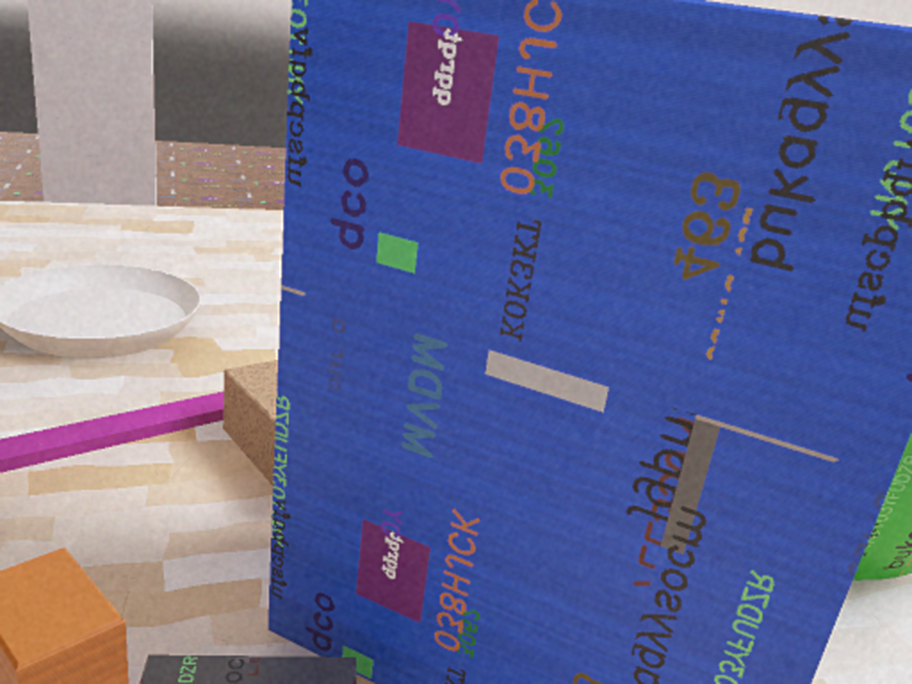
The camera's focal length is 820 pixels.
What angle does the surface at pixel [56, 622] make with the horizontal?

about 0 deg

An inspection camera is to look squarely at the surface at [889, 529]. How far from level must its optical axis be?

about 15 deg

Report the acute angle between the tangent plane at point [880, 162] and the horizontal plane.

about 90 deg

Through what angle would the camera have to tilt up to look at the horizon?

about 24 deg

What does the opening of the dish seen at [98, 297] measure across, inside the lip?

about 11 centimetres

